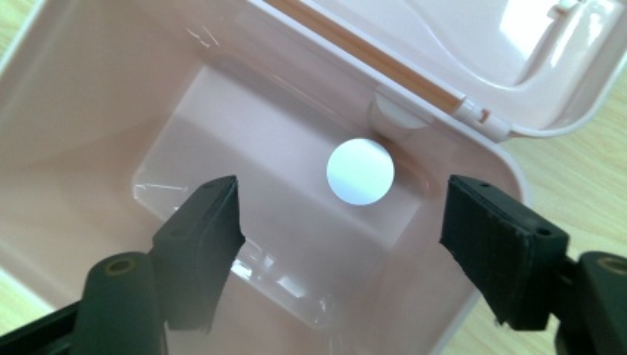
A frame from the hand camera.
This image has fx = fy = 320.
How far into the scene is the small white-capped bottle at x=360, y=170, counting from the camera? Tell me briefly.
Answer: Approximately 191 mm.
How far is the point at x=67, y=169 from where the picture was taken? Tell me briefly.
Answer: About 200 mm.
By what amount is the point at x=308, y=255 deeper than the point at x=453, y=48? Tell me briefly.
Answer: 107 mm behind.
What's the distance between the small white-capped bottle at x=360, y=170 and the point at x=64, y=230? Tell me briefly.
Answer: I get 174 mm.
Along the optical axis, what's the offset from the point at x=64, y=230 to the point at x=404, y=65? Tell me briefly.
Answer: Something like -55 mm.
